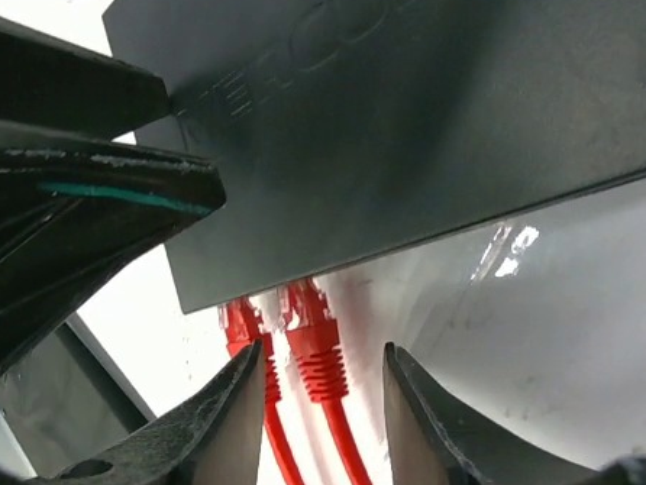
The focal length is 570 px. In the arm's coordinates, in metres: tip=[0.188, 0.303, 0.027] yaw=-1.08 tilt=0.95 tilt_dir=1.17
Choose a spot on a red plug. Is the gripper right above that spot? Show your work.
Red plug: at (312, 339)
Spot straight below the gripper: (331, 356)
Offset right in the image: about -0.005 m
Offset up in the image: about 0.004 m
Image right, in the arm's axes = (cos(yaw), sin(yaw)) = (cos(-1.08), sin(-1.08)) = (0.471, -0.882)
Image up, in the arm's axes = (-sin(yaw), cos(yaw)) = (0.882, 0.471)
Move = offset right * image right + offset up * image up = -0.005 * (0.471, -0.882) + 0.004 * (0.882, 0.471) = (0.001, 0.006) m
Goal = tip + move = (0.188, 0.303) + (0.001, 0.006) = (0.189, 0.309) m
Length of the move = sqrt(0.001^2 + 0.006^2) = 0.006 m
Lined up (within 0.02 m)? 0.006 < 0.02, so yes
